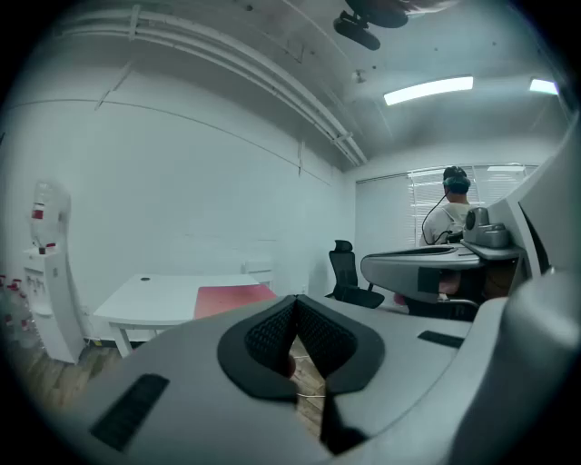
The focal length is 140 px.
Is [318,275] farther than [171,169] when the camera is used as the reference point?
Yes

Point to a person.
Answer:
(449, 212)

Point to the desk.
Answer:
(154, 304)

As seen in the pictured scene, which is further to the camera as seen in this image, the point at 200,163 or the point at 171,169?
the point at 200,163

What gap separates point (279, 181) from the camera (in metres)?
1.577

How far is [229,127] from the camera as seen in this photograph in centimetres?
112.9

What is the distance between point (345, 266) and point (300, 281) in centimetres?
65.0

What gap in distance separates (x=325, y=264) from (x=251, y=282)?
1577mm

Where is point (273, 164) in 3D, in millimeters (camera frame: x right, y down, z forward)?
(-206, -782, 1516)

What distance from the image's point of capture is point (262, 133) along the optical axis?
1.397 meters

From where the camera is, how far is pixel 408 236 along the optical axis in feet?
5.859

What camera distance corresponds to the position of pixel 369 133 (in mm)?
2167

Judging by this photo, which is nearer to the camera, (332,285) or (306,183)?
(306,183)

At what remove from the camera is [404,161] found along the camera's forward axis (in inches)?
70.77

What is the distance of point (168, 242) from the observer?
85.0 cm

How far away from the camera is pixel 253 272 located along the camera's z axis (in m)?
1.322

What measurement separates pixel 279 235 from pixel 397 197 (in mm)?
2023

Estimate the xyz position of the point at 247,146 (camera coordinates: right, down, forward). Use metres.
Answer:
(-0.464, -0.895, 1.282)

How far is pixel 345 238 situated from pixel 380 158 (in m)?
1.658
